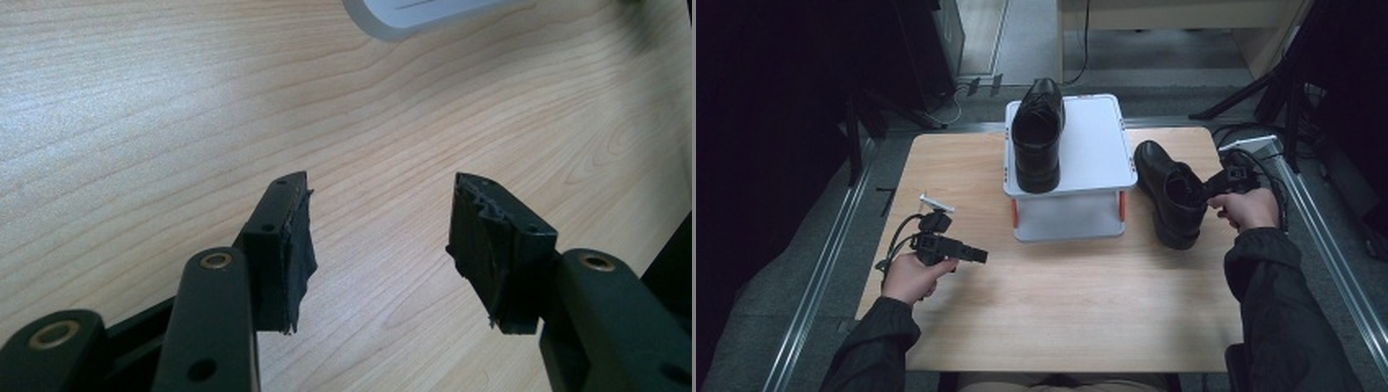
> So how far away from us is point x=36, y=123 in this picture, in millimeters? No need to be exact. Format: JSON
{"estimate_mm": 106}
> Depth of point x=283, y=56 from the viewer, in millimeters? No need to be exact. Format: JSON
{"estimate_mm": 147}
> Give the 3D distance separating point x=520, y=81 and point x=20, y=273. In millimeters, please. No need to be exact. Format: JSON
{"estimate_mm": 268}
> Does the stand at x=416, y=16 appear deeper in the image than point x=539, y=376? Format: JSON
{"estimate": false}
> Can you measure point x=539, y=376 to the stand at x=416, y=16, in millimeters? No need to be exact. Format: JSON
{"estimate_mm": 237}
